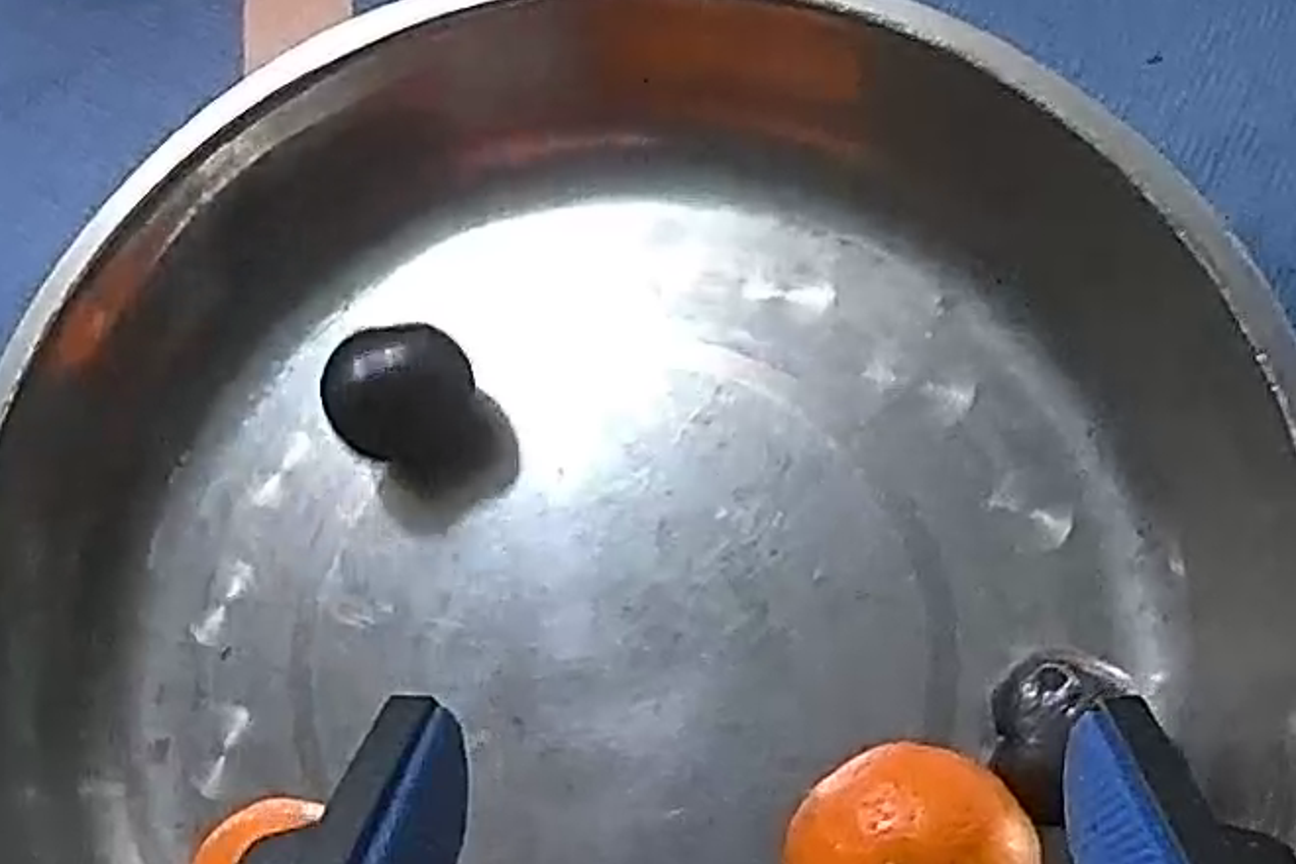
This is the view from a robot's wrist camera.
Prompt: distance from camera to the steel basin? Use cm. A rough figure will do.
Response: 17 centimeters or so.

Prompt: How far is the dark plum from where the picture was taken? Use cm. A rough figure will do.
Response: I'd estimate 19 centimeters.

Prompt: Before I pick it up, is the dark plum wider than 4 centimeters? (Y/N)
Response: N

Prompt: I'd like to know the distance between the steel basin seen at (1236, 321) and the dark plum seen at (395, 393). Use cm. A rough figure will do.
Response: About 13 centimeters, straight-line.

